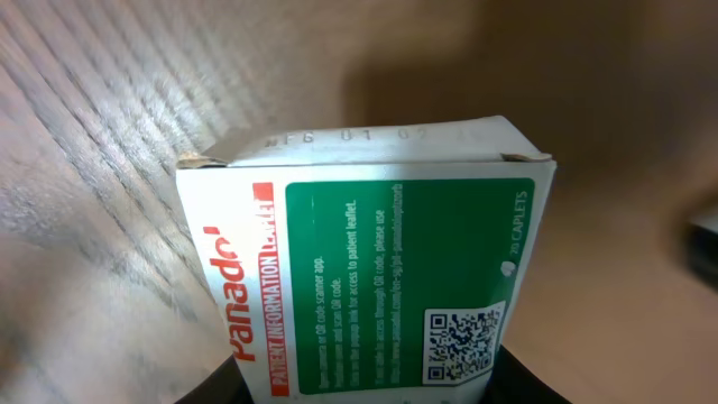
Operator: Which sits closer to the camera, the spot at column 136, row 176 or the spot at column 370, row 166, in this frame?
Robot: The spot at column 370, row 166.
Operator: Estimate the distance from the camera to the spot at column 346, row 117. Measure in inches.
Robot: 4.6 in.
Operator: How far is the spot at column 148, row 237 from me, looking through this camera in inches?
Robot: 4.9 in.
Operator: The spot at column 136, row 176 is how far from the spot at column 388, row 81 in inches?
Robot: 3.4 in.
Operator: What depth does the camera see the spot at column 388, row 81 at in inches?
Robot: 4.5 in.
